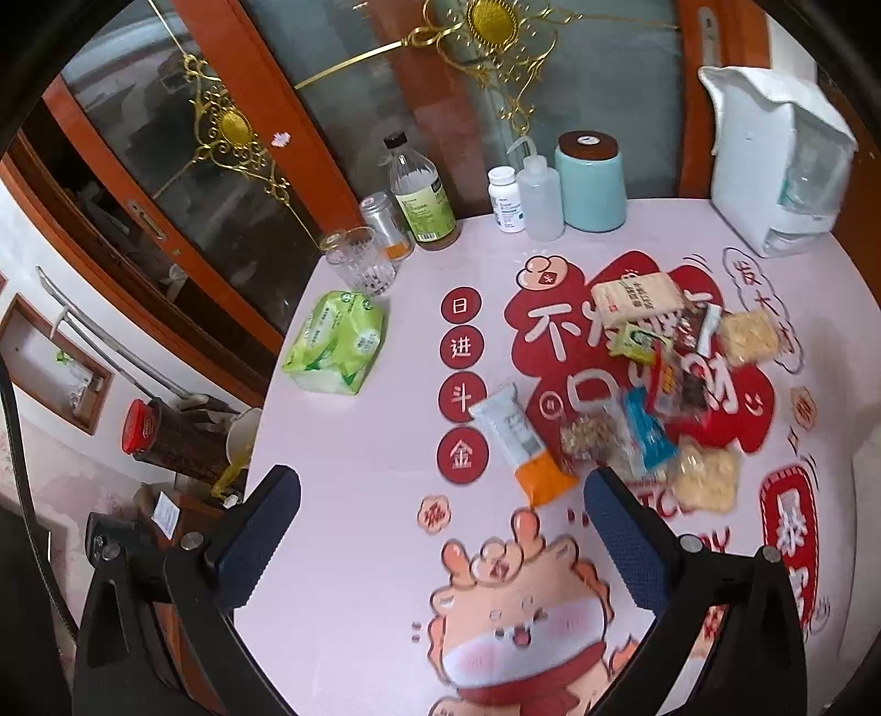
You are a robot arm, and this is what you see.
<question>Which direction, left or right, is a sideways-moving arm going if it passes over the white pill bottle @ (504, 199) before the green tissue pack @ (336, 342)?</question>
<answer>left</answer>
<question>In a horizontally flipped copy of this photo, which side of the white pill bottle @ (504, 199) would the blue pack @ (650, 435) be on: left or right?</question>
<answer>left</answer>
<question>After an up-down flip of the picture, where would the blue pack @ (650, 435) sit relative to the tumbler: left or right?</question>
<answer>right</answer>
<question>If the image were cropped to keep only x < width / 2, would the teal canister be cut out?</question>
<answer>yes</answer>
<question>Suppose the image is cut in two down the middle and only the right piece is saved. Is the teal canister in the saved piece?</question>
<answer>yes</answer>
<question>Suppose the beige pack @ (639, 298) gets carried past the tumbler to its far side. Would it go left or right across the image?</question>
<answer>left</answer>
